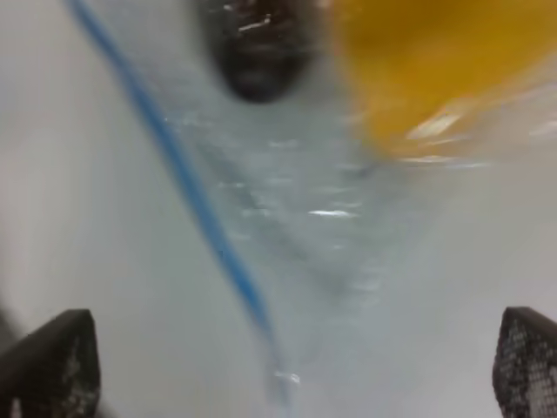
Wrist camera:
strip position in the image = (184, 183)
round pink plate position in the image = not in frame
deeper object, the point at (239, 43) vs the point at (164, 103) = point at (164, 103)
the point at (328, 50) depth (cm) = 28
